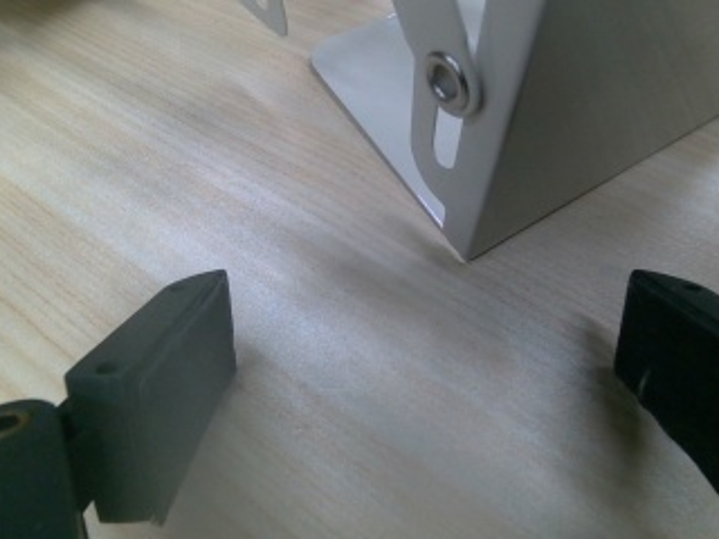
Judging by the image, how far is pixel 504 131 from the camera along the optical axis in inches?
2.96

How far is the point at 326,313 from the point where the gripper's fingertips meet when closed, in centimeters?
2.1

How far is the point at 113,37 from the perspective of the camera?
0.525ft

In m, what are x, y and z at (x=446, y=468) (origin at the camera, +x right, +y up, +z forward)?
(0.017, -0.038, 0.093)

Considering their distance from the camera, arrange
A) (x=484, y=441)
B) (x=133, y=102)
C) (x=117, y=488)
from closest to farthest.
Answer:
(x=117, y=488) → (x=484, y=441) → (x=133, y=102)

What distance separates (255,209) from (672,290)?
0.092 metres

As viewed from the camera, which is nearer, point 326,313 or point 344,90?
point 326,313

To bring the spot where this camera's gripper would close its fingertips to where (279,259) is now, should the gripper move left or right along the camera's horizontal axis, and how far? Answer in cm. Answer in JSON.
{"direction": "left", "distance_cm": 3.3}

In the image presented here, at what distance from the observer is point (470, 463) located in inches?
3.67

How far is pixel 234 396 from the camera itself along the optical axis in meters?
0.102

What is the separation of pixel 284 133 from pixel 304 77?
0.023m

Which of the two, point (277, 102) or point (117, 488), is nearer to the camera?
point (117, 488)

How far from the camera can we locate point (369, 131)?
133 millimetres

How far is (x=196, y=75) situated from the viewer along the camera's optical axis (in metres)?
0.149

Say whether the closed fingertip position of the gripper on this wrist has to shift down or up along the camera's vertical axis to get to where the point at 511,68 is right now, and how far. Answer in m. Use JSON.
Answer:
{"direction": "up", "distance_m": 0.034}

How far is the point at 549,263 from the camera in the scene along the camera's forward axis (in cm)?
11.3

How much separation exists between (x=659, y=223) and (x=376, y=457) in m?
0.088

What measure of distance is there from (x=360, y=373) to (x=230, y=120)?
83 millimetres

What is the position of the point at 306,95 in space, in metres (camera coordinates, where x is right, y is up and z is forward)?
(-0.015, 0.051, 0.143)

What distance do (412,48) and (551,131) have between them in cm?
2.8

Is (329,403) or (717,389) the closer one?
(717,389)

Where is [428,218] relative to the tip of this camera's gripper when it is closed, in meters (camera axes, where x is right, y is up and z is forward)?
(0.003, 0.019, 0.009)

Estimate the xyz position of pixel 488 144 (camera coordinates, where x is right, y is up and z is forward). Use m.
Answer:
(0.021, 0.021, 0.080)

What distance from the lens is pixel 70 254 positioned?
121mm

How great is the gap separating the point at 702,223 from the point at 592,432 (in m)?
0.062

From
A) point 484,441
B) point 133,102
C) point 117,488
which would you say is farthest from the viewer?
point 133,102

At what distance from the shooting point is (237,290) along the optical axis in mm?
114
